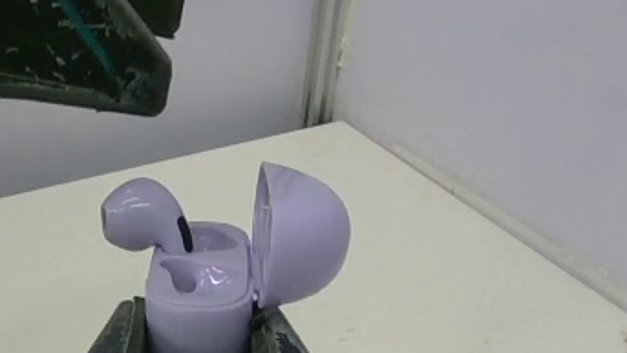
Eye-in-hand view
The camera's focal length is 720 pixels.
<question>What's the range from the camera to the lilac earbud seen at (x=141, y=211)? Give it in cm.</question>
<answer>14 centimetres.</answer>
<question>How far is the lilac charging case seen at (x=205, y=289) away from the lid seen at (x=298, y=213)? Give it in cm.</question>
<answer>2 centimetres.</answer>
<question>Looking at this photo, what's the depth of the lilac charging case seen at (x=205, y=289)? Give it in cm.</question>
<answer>13 centimetres.</answer>
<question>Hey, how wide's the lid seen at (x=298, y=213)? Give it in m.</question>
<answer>0.02 metres.</answer>
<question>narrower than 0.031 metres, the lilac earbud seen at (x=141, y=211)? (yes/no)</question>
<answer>Yes.</answer>
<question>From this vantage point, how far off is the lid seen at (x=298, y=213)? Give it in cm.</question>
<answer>13 centimetres.</answer>
